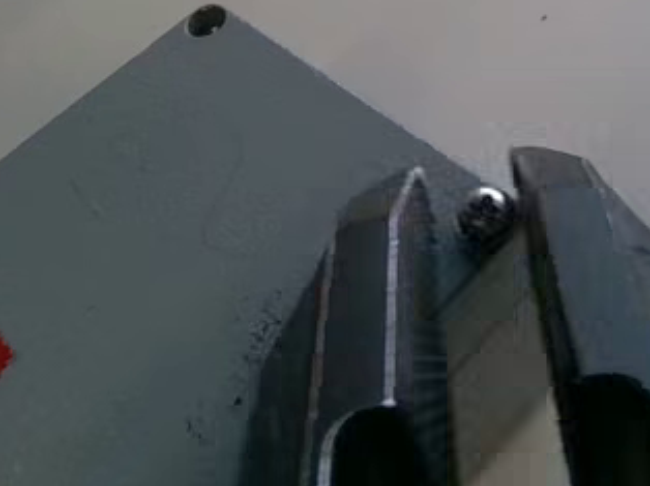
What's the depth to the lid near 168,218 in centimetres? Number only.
12.1
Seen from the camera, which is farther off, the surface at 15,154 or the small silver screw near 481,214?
surface at 15,154
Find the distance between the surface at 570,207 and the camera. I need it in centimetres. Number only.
8.4
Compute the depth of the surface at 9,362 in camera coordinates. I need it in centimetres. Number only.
11.6
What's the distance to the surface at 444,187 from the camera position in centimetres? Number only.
11.1
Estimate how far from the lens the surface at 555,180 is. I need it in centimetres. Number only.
9.2
